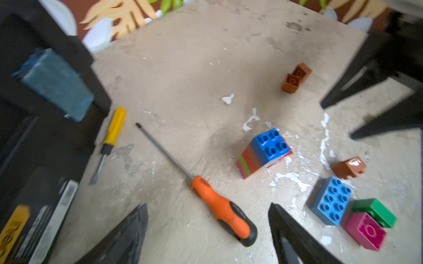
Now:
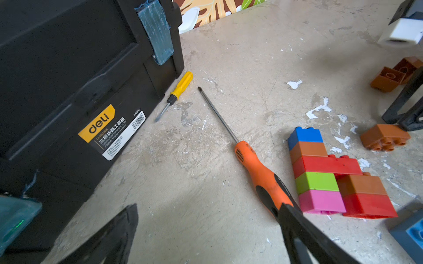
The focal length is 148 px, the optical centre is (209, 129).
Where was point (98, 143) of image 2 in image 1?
[15, 260]
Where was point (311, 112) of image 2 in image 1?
[246, 124]
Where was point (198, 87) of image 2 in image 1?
[136, 123]
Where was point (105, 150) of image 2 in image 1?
[29, 259]
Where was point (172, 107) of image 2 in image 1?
[110, 157]
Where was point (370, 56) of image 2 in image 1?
[277, 61]
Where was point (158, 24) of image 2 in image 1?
[61, 80]
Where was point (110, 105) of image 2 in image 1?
[19, 207]
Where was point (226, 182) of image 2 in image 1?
[190, 222]
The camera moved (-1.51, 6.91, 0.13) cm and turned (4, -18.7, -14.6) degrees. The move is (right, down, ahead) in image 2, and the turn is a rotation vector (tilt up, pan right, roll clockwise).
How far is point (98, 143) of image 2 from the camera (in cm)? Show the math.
Match in image 1: (15, 260)
Lens distortion: small, but non-square pixels can throw off triangulation
Estimated depth ≈ 19.2 cm
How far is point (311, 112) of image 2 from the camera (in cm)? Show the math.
Match in image 1: (246, 124)
Lens distortion: small
Without the rotation = (246, 124) rotated by (-4, 18.7, 14.6) degrees = (302, 152)
Parallax in y = 152 - 112 = 40 px
Pixels from centre = 152 - 129 = 23 px
Depth = (focal length × move down - pixels from centre × move ahead) / parallax = (148 × 6.91 - 23 × 0.13) / 40 = (1022.68 - 2.99) / 40 = 1019.69 / 40 = 25.5 cm
